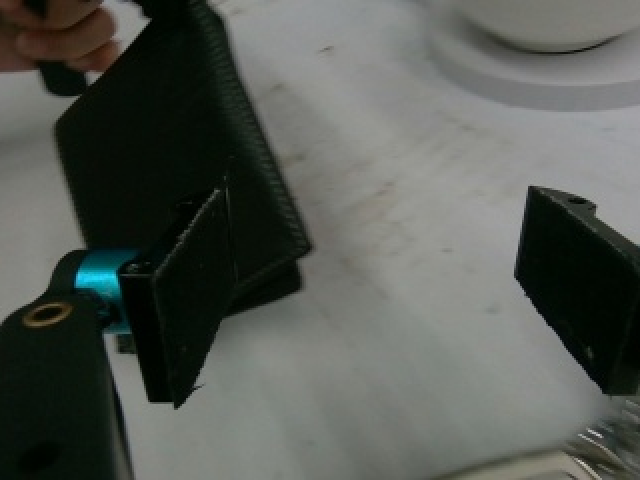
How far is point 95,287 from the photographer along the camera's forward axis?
0.082 meters

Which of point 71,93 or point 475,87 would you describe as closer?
point 475,87

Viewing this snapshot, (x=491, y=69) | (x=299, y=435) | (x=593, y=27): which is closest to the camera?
(x=299, y=435)

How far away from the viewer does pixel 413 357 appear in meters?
0.155

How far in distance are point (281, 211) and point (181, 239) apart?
7.1 centimetres

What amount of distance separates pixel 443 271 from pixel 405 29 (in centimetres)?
20.5

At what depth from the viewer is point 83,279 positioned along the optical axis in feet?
0.270

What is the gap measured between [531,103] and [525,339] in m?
0.133

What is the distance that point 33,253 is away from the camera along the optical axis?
239mm

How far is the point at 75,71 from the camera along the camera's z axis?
0.247m

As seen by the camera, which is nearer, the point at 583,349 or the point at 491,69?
the point at 583,349

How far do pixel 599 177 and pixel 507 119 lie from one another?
5.7 cm

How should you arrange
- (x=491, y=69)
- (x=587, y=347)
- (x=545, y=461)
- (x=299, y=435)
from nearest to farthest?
(x=587, y=347), (x=545, y=461), (x=299, y=435), (x=491, y=69)

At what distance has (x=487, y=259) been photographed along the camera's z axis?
17.3 centimetres

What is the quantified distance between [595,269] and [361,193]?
13.9cm

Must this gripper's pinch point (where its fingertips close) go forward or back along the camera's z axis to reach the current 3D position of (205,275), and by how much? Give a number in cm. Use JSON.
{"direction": "back", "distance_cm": 1.9}

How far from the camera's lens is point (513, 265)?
0.169 metres

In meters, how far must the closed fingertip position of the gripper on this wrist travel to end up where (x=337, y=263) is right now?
0.078

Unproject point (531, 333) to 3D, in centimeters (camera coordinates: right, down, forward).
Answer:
(7.5, 3.3, 15.1)

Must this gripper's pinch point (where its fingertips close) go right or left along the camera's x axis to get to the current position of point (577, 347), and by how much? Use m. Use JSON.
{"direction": "right", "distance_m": 0.037}

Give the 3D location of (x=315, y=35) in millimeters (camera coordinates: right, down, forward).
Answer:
(-3, -153, 323)

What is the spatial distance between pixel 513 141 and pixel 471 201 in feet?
0.148

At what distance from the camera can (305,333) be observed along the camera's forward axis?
0.563 feet

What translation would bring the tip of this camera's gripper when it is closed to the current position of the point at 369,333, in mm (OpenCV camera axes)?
(4, 29, 53)

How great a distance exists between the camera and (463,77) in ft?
0.791

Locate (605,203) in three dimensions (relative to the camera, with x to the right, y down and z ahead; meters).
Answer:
(0.120, -0.016, 0.176)
